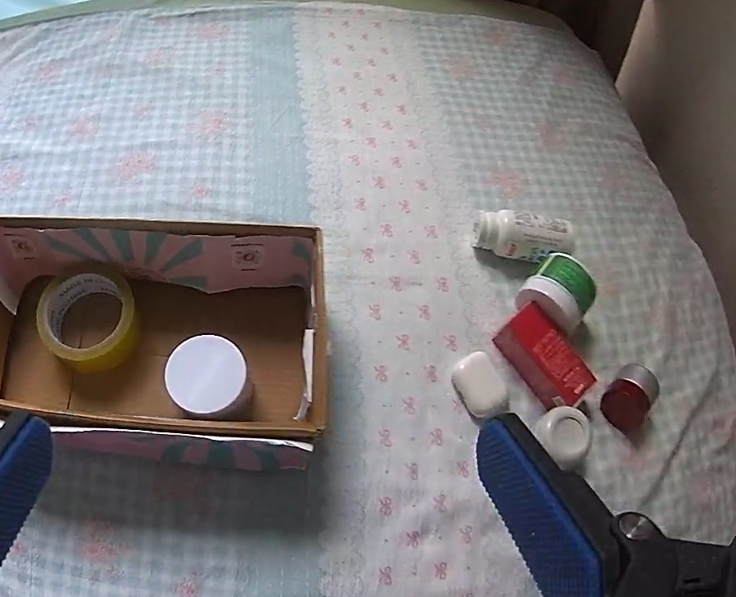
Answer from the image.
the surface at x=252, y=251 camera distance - 42cm
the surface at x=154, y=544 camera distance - 36cm
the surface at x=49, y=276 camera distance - 44cm
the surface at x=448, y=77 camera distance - 65cm
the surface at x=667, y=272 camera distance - 55cm
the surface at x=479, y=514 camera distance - 41cm
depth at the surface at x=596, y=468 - 43cm
